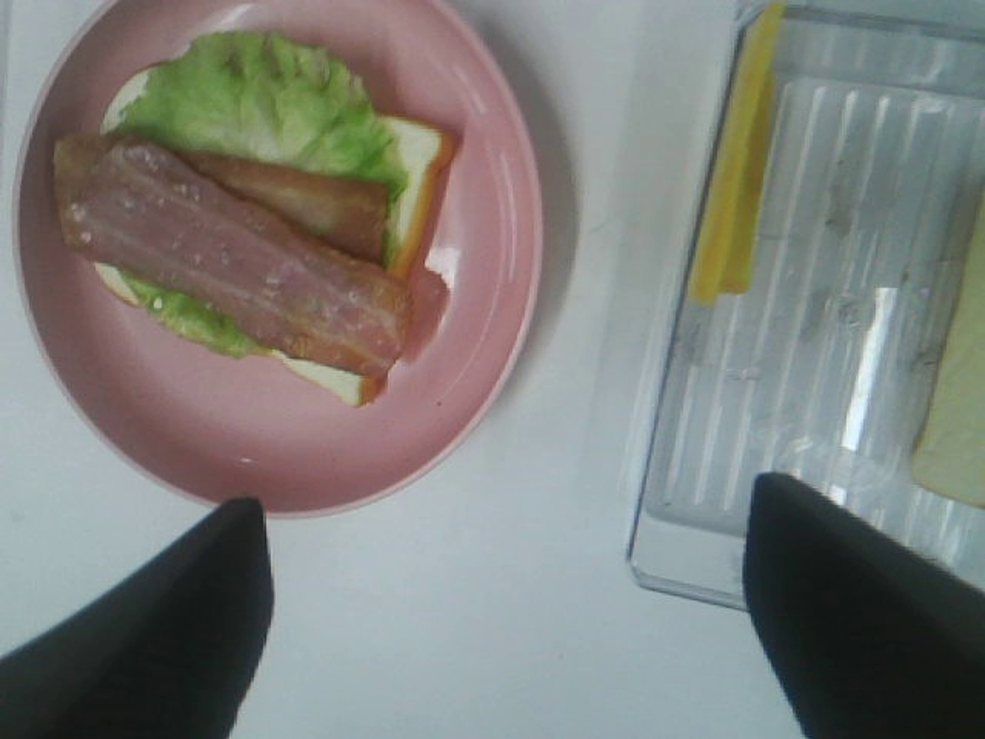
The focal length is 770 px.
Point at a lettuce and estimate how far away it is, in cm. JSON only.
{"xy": [248, 93], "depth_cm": 28.1}
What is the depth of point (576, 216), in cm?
29.7
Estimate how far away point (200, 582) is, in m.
0.094
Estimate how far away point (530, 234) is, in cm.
27.3
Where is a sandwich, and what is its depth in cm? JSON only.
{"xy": [243, 199], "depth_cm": 28.1}
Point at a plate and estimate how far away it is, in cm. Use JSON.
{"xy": [220, 427], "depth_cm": 32.0}
